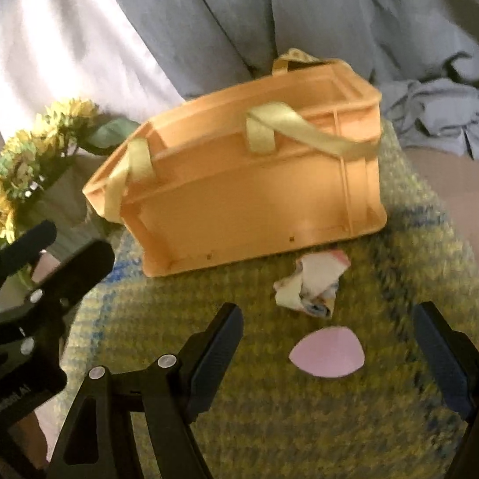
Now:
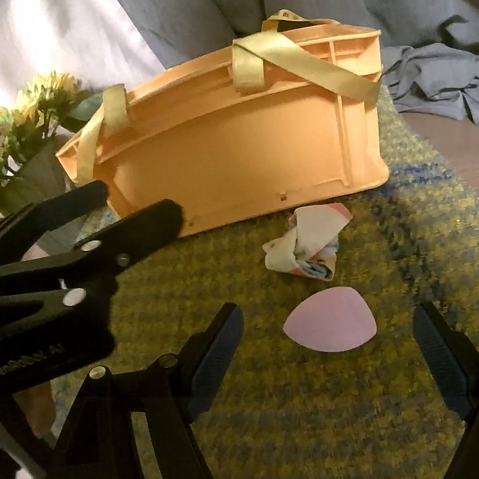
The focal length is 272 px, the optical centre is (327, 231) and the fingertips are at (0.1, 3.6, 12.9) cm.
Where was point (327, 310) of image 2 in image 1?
[326, 344]
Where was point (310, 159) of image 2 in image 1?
[315, 208]
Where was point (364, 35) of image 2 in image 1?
[365, 103]
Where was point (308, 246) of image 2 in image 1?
[312, 288]
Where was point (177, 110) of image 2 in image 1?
[198, 166]
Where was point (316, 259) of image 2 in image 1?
[319, 298]
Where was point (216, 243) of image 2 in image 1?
[231, 276]
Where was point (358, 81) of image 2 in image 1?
[358, 146]
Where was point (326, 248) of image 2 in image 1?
[328, 289]
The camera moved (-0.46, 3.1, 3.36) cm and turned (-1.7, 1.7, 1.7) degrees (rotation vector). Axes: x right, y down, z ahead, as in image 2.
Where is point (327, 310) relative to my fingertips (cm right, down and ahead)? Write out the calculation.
Same point in image 1: (326, 344)
Lens distortion: too large to triangulate
Depth ≈ 14.2 cm
Right of the camera = (x − centre x) × depth / focal length = (327 − 327) × 14.2 / 272 = 0.0 cm
Down from the camera = (y − centre y) × depth / focal length = (310 − 231) × 14.2 / 272 = 4.1 cm
Offset = (right, down, depth) − fingertips = (0.0, 4.1, 14.2) − (0.1, 3.6, 12.9) = (-0.1, 0.5, 1.3) cm
If I closed now, would that point be between the fingertips? maybe
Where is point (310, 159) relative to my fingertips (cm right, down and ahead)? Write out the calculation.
Same point in image 1: (315, 208)
Lens distortion: small
Without the rotation = (315, 208) rotated by (1.7, -1.7, -1.7) degrees = (306, 200)
Shift in y = 200 − 159 = 41 px
Pixels from centre = 200 − 231 = -31 px
Depth = (focal length × move down − pixels from centre × move ahead) / shift = (272 × 3.1 − (-31) × 3.36) / 41 = (843.2 − (-104.16)) / 41 = 947.36 / 41 = 23.1 cm
Right of the camera ≈ -1.5 cm
Down from the camera ≈ -6.3 cm
Offset = (right, down, depth) − fingertips = (-1.5, -6.3, 23.1) − (0.1, 3.6, 12.9) = (-1.6, -9.9, 10.2) cm
If I closed now, would that point be between the fingertips? no
